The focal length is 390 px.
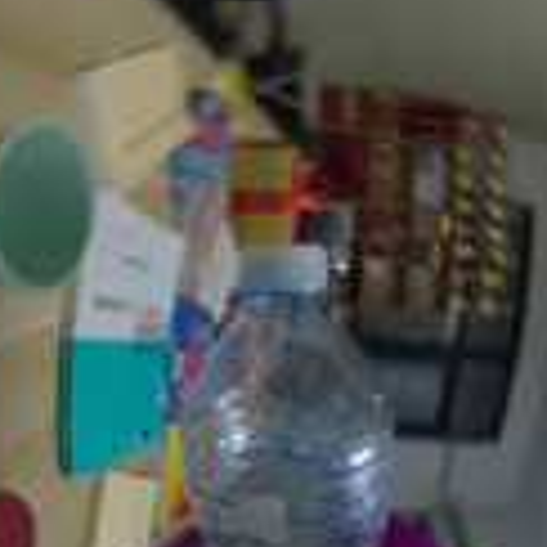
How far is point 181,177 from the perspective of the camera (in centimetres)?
52.7

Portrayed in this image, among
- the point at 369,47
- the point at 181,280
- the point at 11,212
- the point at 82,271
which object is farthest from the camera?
the point at 369,47

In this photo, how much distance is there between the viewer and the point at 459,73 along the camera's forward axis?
7.556 feet

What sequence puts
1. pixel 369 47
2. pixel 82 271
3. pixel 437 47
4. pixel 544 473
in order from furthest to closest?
pixel 544 473 → pixel 369 47 → pixel 437 47 → pixel 82 271

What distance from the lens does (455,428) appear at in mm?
3293

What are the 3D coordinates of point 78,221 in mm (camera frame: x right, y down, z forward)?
(-106, -33, 196)

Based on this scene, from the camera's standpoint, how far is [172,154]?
1.674ft

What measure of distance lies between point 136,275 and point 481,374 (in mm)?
3613

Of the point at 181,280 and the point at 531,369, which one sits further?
the point at 531,369

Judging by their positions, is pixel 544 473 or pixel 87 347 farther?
pixel 544 473

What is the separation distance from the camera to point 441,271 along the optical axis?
3.078 meters

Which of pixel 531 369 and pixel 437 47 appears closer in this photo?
pixel 437 47

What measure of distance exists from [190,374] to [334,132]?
113.69 inches

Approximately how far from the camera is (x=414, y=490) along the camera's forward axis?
132.49 inches

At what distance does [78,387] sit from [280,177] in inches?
19.83

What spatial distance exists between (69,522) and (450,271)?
3.196 meters

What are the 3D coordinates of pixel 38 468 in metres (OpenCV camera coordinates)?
(-0.209, 0.155, 0.262)

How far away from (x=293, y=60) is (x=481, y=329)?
2.785 meters

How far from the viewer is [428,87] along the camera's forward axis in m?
2.689

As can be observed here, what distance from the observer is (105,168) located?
34.4cm

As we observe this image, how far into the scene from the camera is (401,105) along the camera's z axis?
9.642 ft

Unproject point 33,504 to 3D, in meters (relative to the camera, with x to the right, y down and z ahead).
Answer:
(-0.214, 0.183, 0.245)

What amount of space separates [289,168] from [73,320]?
0.487 metres
